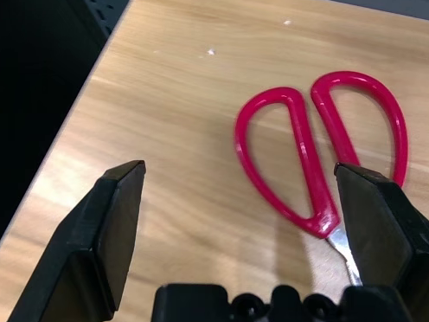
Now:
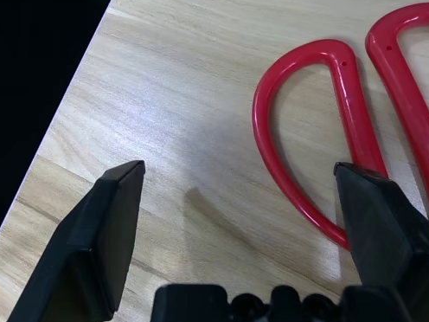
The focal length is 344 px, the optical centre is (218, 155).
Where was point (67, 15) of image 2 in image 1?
[13, 75]
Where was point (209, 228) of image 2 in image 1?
[185, 238]
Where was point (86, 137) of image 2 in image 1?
[76, 176]
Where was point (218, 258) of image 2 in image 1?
[193, 261]
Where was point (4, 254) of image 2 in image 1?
out of view
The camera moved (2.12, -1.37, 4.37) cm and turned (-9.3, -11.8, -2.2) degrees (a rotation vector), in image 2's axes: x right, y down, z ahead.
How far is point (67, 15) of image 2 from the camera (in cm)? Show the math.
Match in image 1: (13, 75)
Lens distortion: small
Without the rotation = (13, 75) rotated by (9.3, 11.8, 2.2) degrees = (96, 18)
Shift in x = 96 - 67 = 29 px
Pixels from centre = 96 - 218 = -122 px
Depth = (focal length * move right - pixels from centre * move ahead) / shift = (344 * 2.12 - (-122) * 4.37) / 29 = (729.28 - (-533.14)) / 29 = 1262.42 / 29 = 43.5 cm
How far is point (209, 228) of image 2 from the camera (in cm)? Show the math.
Match in image 1: (185, 238)
Lens distortion: small
Without the rotation = (185, 238) rotated by (9.3, 11.8, 2.2) degrees = (254, 181)
Shift in y = 181 - 228 = -47 px
Pixels from centre = 181 - 155 = 26 px
Depth = (focal length * move down - pixels from centre * move ahead) / shift = (344 * (-1.37) - 26 * 4.37) / (-47) = (-471.28 - 113.62) / (-47) = -584.9 / (-47) = 12.4 cm
